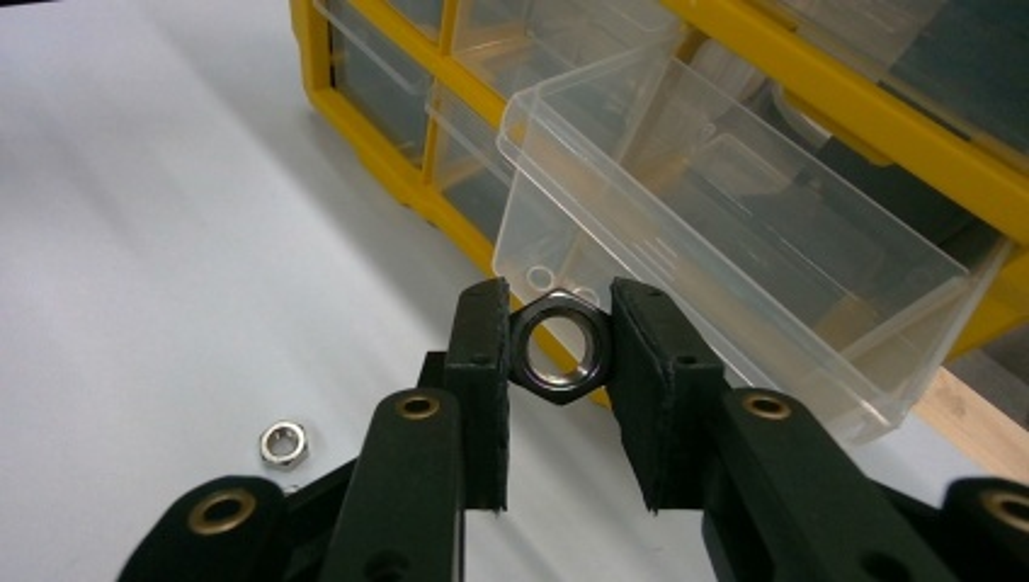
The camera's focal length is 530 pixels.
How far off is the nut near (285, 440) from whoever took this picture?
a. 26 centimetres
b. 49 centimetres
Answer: a. 26 centimetres
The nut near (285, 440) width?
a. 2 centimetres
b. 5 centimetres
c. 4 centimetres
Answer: a. 2 centimetres
